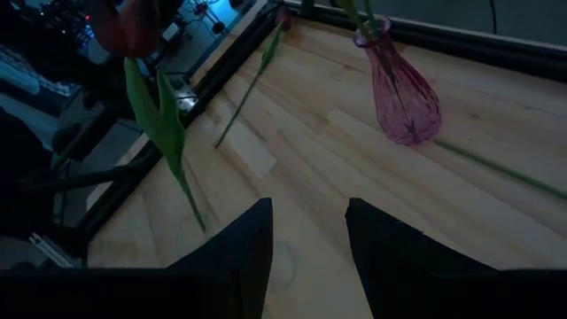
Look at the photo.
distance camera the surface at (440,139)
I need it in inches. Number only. 12.5
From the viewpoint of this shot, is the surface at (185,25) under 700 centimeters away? Yes
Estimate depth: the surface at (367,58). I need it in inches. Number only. 17.5
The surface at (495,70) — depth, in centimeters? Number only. 31.9
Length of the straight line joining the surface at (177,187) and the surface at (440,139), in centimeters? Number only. 47.2
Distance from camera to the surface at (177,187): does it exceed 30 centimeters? Yes
